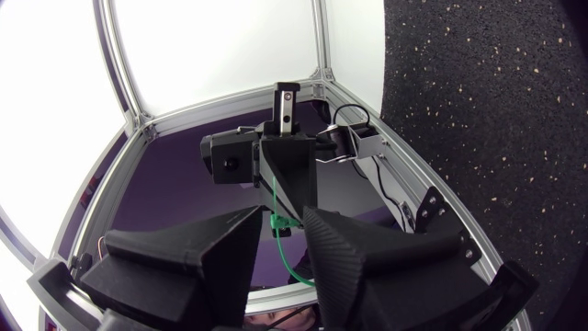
Query: Pixel 381,109 and pixel 141,62: which one is nearer to the camera? Reply in plain English.
Result: Going with pixel 381,109.
Query: How distant is pixel 141,62 from pixel 381,109? [cm] A rough figure will do. Reply in plain English.
Result: Roughly 81 centimetres.
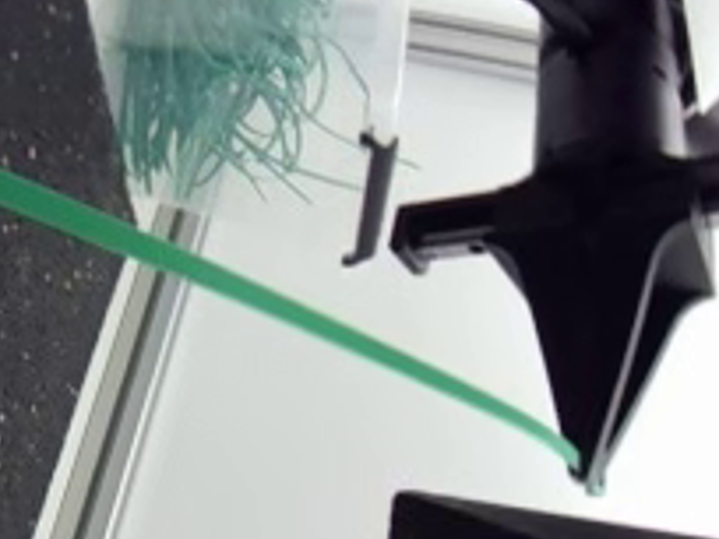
Query: Pixel 579,8 and pixel 435,72: which one is nearer to the camera? Reply in plain English.
Result: Going with pixel 579,8.
Query: How distant is pixel 681,276 from pixel 435,72? [cm] A rough figure will do. Reply in plain English.
Result: Roughly 64 centimetres.
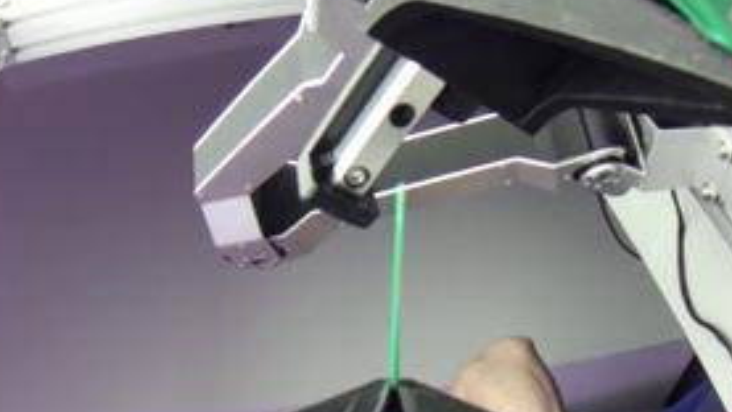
Query: Pixel 27,101 and pixel 204,326: which one is nearer to the camera? Reply in plain English.
Result: Going with pixel 204,326.
Query: How distant is pixel 273,365 from pixel 204,326? [cm] A rough figure will do. Reply in plain English.
Result: Roughly 21 centimetres.
